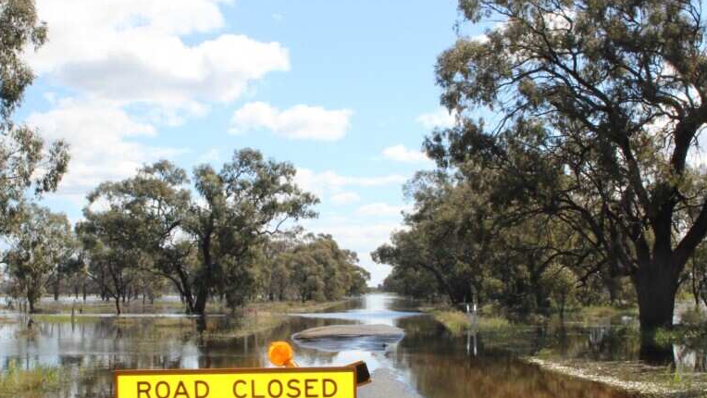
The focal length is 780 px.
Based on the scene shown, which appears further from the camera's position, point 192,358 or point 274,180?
point 274,180

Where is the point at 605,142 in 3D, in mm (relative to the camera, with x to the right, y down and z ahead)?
(8149, -1817, 26128)

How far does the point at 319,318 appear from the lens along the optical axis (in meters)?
56.1

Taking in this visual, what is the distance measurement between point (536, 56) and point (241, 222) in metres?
27.7

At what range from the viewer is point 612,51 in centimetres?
2559

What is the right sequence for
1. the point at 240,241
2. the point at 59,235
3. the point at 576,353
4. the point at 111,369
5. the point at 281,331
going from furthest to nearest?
the point at 59,235 > the point at 240,241 > the point at 281,331 > the point at 576,353 > the point at 111,369

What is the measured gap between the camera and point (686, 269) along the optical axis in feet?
151

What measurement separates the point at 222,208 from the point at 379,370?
3249cm

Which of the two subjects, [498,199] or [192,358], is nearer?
[192,358]

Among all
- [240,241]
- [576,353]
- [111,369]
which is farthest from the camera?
[240,241]

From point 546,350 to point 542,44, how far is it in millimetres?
10443

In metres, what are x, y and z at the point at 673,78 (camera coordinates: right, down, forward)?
(9.80, -3.68, 25.03)

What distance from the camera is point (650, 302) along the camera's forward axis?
29.0m

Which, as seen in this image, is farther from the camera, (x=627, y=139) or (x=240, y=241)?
(x=240, y=241)

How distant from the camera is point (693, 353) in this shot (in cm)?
2505

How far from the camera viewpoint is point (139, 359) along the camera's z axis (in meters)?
24.2

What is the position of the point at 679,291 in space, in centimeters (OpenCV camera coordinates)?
(2868, 820, 7071)

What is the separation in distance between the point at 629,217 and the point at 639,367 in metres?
9.81

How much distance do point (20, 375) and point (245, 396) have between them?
1132 centimetres

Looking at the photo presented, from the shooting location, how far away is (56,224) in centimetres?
7157

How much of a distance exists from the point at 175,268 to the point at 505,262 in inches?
994

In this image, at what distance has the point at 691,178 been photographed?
1151 inches

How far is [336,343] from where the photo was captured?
95.4 ft
